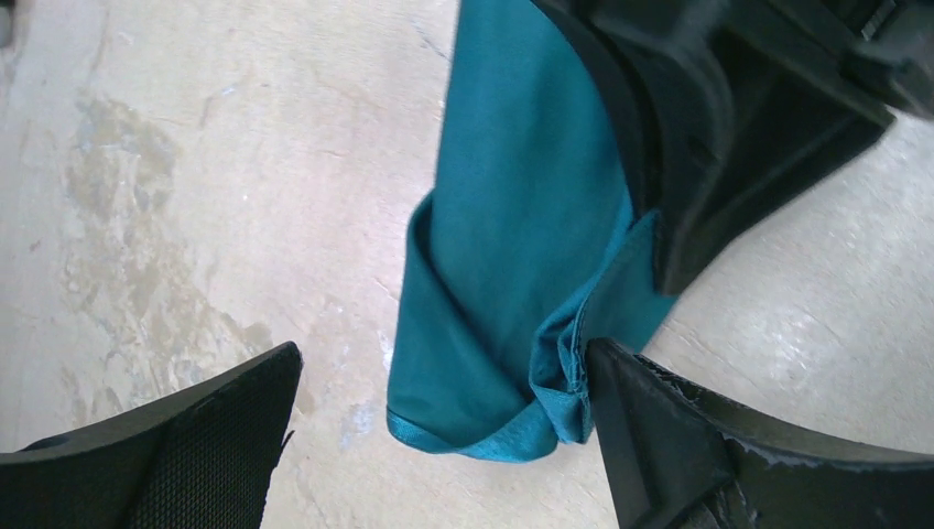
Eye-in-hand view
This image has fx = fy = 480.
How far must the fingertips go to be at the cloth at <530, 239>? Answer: 6.2 centimeters
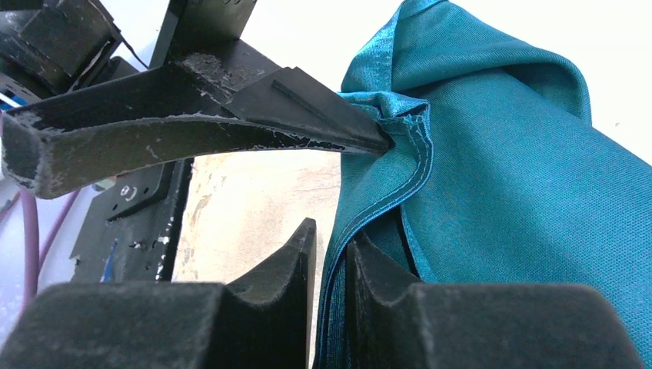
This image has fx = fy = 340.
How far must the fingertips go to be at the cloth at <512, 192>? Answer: 7.4 centimeters
